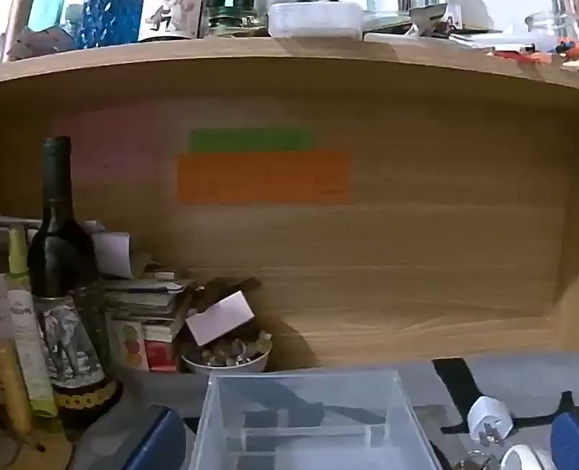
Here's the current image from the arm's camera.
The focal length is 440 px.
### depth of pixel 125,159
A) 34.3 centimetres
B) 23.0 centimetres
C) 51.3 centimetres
C

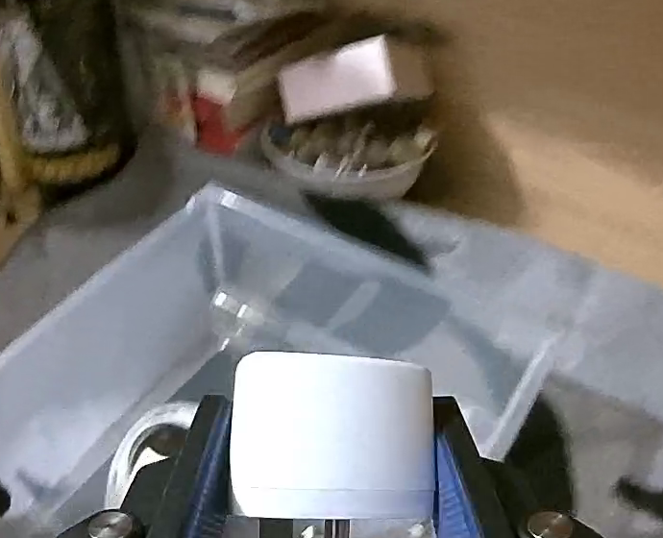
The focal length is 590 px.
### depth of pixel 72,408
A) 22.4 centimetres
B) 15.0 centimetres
A

